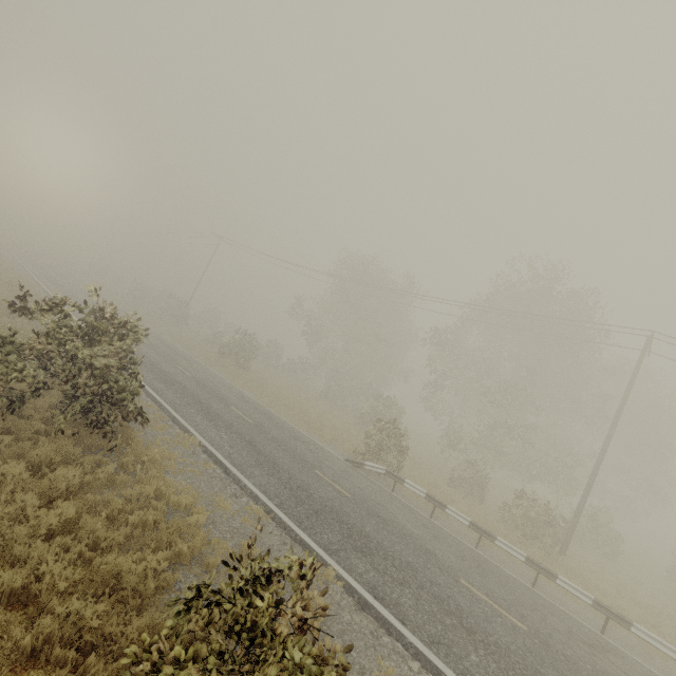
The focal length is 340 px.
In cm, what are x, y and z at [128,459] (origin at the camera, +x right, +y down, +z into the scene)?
(-519, 302, 836)

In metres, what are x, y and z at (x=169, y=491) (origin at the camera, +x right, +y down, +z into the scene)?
(-3.88, 3.54, 7.79)

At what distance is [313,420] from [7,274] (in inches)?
975

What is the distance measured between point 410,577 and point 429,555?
6.25 feet

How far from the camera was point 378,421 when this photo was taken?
18094mm

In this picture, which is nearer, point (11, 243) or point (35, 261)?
point (35, 261)

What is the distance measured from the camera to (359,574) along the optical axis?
801 cm

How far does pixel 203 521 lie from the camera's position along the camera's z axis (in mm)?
7137

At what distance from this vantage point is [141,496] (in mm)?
6973

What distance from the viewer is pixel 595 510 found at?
69.9 ft

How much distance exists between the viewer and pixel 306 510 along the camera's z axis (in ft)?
32.2

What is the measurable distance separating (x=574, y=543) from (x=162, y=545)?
23.7m

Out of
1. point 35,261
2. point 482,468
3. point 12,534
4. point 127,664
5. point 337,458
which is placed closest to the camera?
point 127,664

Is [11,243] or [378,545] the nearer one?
[378,545]

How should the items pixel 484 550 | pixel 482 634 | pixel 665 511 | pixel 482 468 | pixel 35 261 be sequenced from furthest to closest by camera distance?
pixel 665 511, pixel 35 261, pixel 482 468, pixel 484 550, pixel 482 634

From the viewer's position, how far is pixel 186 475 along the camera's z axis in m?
9.28

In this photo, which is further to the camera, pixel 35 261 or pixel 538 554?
pixel 35 261

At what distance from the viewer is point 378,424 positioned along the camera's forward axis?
17719mm

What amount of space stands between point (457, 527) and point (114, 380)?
1442cm

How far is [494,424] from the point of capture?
2253 centimetres

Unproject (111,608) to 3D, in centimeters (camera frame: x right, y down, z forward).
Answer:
(-312, 373, 466)

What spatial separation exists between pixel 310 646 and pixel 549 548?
18.4 m

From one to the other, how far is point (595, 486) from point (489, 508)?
1798 centimetres
